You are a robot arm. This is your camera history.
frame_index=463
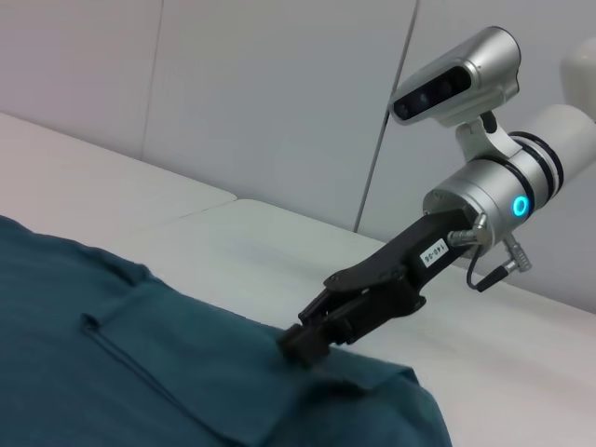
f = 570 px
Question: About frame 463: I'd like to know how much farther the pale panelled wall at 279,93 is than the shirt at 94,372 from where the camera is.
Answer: 18.9 inches

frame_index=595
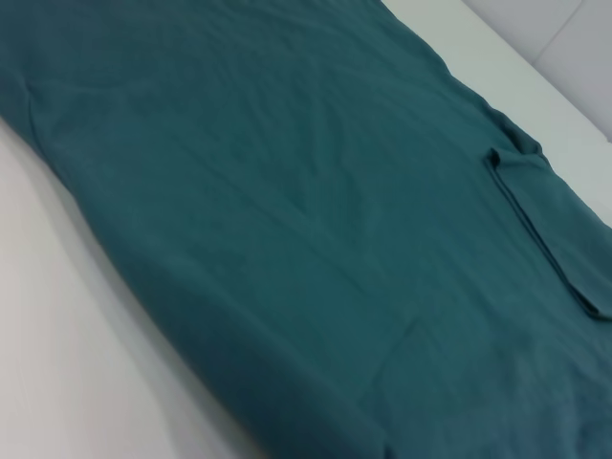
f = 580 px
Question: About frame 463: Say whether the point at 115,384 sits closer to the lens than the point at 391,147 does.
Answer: Yes

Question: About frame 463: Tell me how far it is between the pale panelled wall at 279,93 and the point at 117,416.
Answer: 23.9 inches

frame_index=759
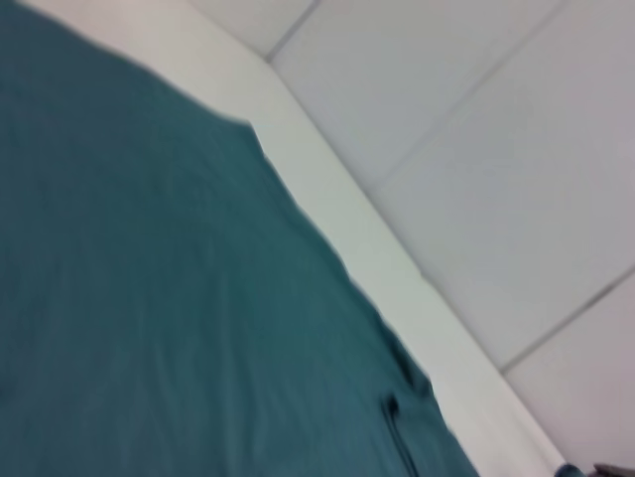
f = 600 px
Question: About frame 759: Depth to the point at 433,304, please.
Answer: 36.4 inches

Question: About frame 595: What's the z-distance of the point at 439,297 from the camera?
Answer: 12.8 inches

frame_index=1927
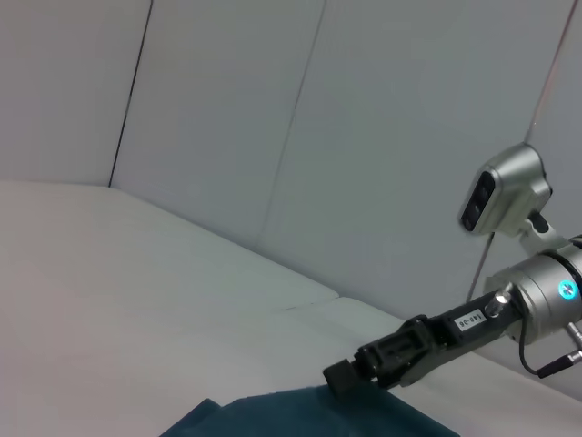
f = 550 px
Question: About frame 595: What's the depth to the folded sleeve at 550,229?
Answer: 18.6 inches

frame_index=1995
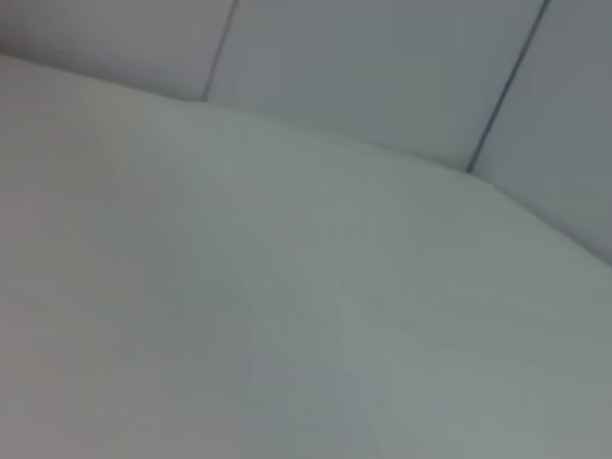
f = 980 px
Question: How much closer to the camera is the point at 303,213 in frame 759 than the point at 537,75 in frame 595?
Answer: 9.6 inches

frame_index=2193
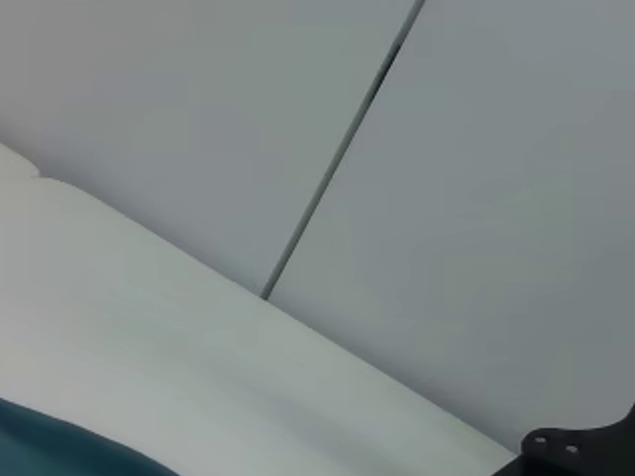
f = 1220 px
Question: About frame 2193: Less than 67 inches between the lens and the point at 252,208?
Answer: Yes

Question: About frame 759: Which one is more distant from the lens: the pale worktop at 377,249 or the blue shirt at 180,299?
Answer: The pale worktop

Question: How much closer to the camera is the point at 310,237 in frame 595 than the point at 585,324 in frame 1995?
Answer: 19.5 inches

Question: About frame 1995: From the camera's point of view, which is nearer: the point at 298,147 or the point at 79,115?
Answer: The point at 79,115

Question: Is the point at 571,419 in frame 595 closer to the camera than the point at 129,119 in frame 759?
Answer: Yes

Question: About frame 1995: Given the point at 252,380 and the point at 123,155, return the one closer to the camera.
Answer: The point at 252,380

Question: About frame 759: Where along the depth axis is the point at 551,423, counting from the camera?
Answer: 34.8 inches

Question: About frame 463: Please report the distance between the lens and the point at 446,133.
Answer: 30.8 inches

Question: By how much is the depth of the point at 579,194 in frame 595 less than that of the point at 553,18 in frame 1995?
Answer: 20.7 inches

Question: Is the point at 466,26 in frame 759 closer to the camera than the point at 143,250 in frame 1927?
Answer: No

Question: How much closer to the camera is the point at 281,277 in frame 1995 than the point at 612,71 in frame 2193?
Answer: 7.6 inches

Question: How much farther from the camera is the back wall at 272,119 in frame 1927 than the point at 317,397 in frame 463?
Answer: 23.9 inches

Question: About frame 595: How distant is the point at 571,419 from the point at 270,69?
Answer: 11.9 inches

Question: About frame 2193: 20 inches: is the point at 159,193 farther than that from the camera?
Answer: Yes

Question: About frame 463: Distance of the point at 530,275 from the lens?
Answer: 30.4 inches

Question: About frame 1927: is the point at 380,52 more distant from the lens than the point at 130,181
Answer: No

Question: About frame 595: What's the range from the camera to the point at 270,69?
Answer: 17.1 inches

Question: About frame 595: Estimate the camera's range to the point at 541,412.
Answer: 11.7 inches

